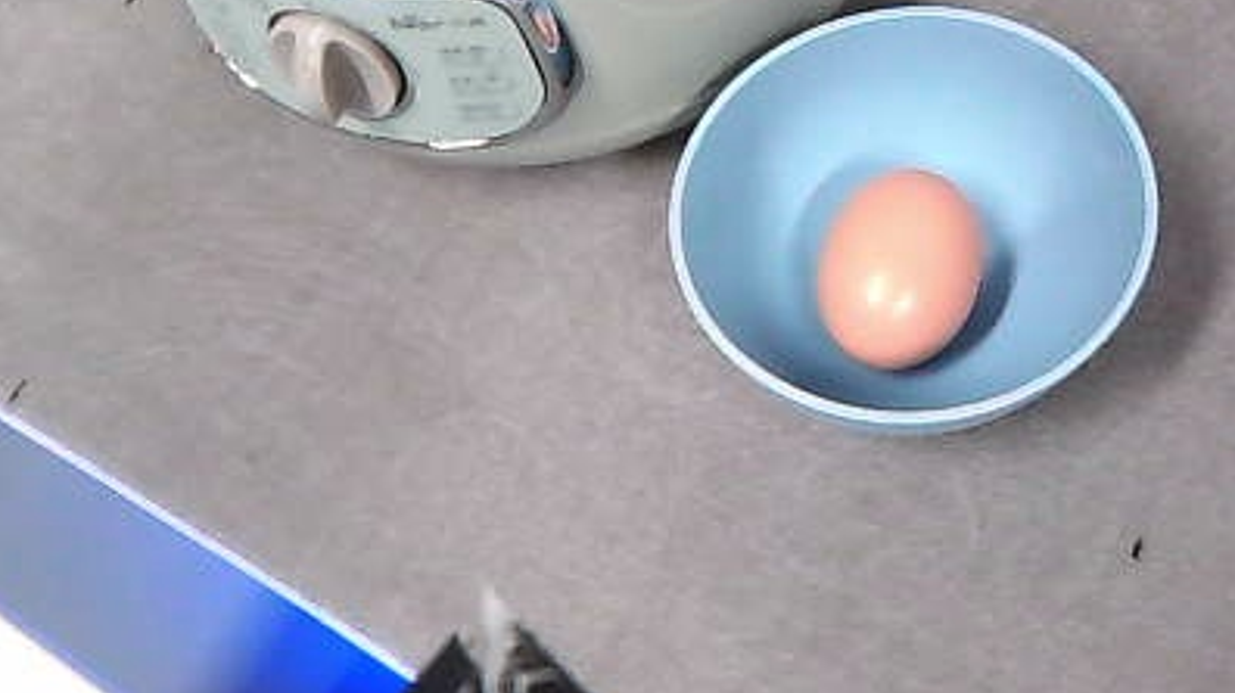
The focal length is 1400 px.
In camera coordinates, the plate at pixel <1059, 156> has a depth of 38.3 centimeters.
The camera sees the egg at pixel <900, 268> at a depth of 37.4 centimeters.
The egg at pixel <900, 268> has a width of 4.3 centimeters.
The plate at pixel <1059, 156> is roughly 11.9 centimeters across.
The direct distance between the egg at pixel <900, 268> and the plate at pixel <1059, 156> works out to 5.6 centimeters.
